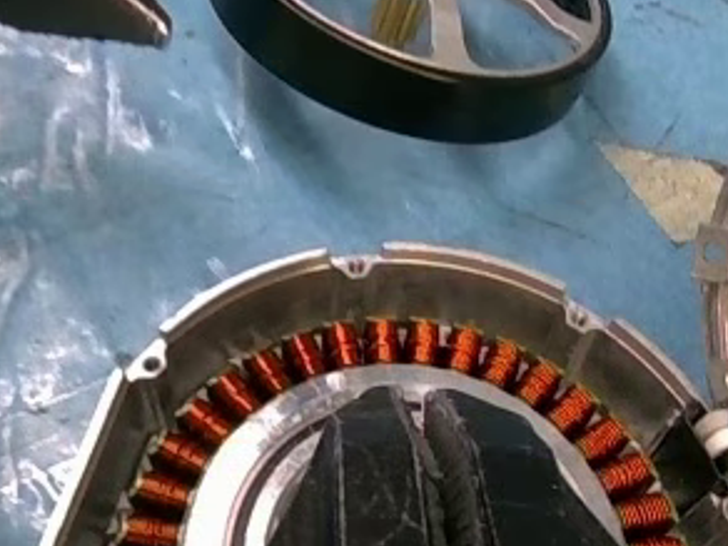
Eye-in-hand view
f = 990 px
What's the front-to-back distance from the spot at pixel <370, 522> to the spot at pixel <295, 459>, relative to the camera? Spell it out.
Forty-four millimetres.
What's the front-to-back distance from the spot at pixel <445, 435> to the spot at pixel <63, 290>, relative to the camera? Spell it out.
Ninety-five millimetres.
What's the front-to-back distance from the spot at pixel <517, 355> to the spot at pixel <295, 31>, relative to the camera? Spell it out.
Twenty-nine millimetres.
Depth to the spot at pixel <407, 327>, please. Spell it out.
One hundred thirty-seven millimetres.
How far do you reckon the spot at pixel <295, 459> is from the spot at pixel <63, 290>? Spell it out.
Eighty-three millimetres.
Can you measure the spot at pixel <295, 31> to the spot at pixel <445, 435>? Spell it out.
One hundred eight millimetres.
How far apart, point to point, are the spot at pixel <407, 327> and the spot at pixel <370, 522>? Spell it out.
Sixty-five millimetres.
